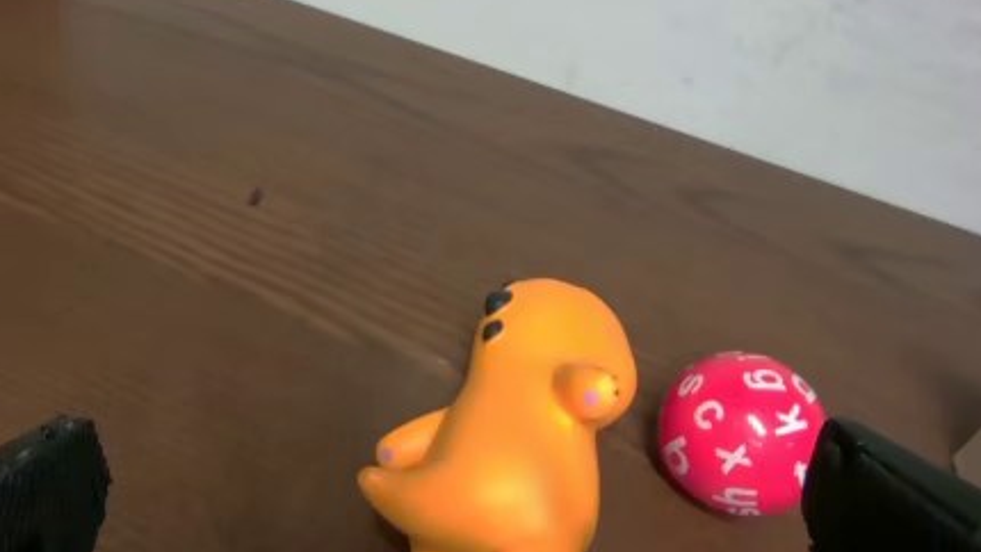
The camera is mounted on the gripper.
Query: Would pushing the orange toy to the right, as seen from the camera, move it toward the ball?
Result: yes
Query: Which thirds line would the ball have to cross the centre of the frame to reach: right or left?
Result: left
